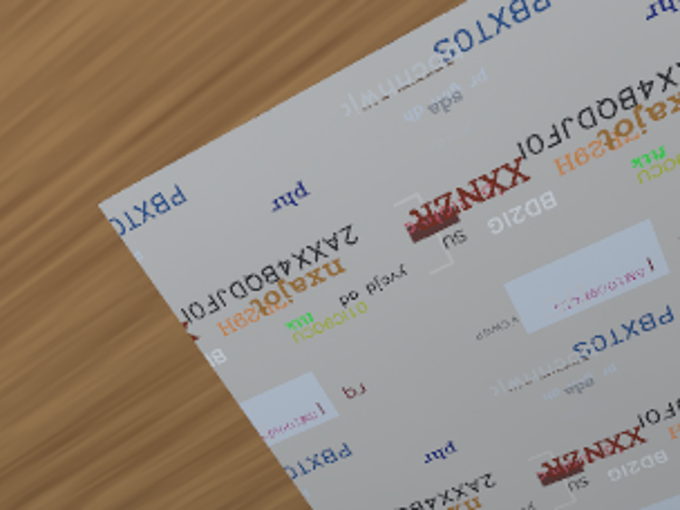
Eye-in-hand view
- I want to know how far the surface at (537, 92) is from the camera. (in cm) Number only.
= 18.0
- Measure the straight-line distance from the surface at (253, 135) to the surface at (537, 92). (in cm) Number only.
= 6.1
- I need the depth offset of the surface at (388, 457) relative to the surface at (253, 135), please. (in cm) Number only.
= 4.8
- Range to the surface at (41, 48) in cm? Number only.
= 16.0
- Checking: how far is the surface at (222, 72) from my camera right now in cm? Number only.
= 16.8
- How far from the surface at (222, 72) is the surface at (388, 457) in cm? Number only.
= 11.5
